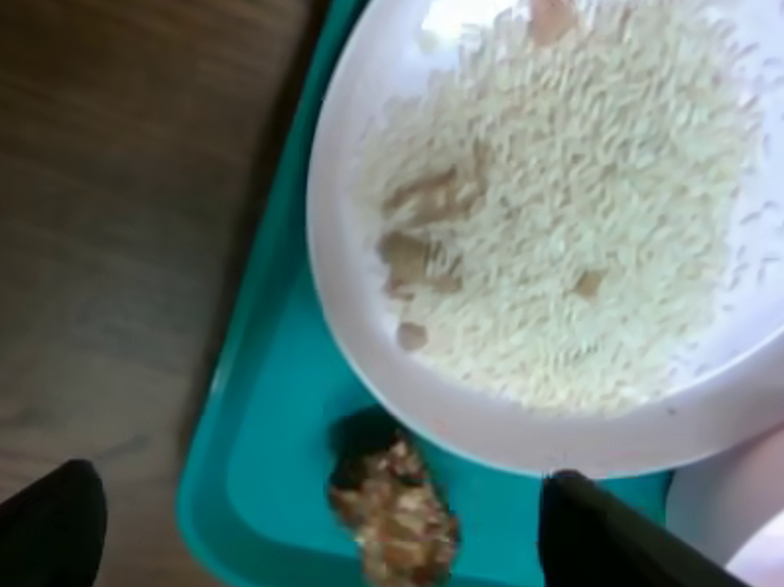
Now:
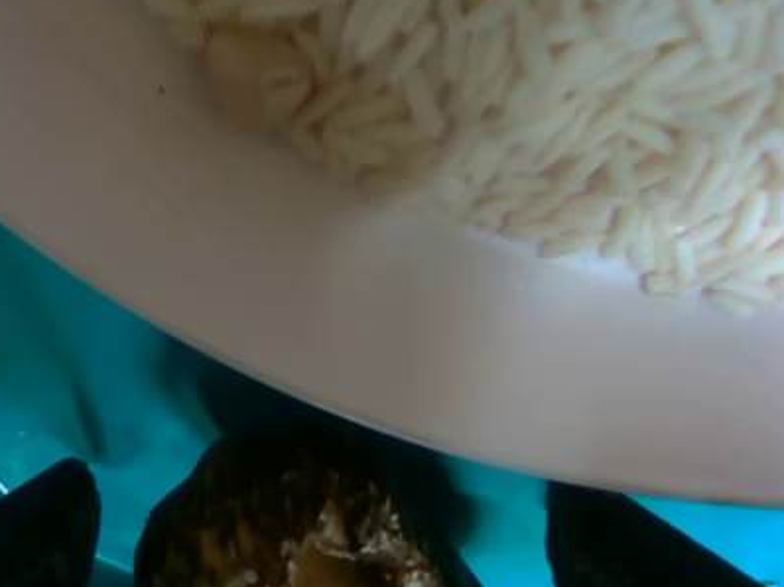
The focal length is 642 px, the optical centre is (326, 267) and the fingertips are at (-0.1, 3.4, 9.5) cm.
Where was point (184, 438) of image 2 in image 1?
[318, 483]
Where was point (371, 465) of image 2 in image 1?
[408, 442]
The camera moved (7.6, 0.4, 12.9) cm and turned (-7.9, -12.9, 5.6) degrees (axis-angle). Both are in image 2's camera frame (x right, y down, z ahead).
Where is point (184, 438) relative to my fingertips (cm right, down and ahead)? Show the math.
Match in image 1: (318, 483)
Lens distortion: small
Corrected for the turn = (318, 483) rotated by (7.9, 12.9, -5.6) degrees = (479, 385)
Shift in x = 479 - 184 = 295 px
Pixels from centre = 479 - 326 = 153 px
Depth = (focal length · move right - pixels from centre · move ahead) / shift = (642 · 7.6 - 153 · 12.9) / 295 = (4879.2 - 1973.7) / 295 = 2905.5 / 295 = 9.8 cm
Right of the camera = (x - centre x) · depth / focal length = (184 - 326) · 9.8 / 642 = -2.2 cm
Down from the camera = (y - centre y) · depth / focal length = (438 - 267) · 9.8 / 642 = 2.6 cm
From the fingertips = (right, down, depth) - fingertips = (-2.2, 2.6, 9.8) - (-0.1, 3.4, 9.5) = (-2.1, -0.8, 0.3) cm
Between the fingers? maybe
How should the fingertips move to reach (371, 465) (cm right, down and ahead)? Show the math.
Match in image 1: (408, 442)
Lens distortion: small
Corrected for the turn = (408, 442) rotated by (7.9, 12.9, -5.6) degrees = (571, 341)
Shift in x = 571 - 371 = 200 px
Pixels from centre = 571 - 326 = 245 px
Depth = (focal length · move right - pixels from centre · move ahead) / shift = (642 · 7.6 - 245 · 12.9) / 200 = (4879.2 - 3160.5) / 200 = 1718.7 / 200 = 8.6 cm
Right of the camera = (x - centre x) · depth / focal length = (371 - 326) · 8.6 / 642 = 0.6 cm
Down from the camera = (y - centre y) · depth / focal length = (465 - 267) · 8.6 / 642 = 2.7 cm
From the fingertips = (right, down, depth) - fingertips = (0.6, 2.7, 8.6) - (-0.1, 3.4, 9.5) = (0.7, -0.7, -0.9) cm
Between the fingers? maybe
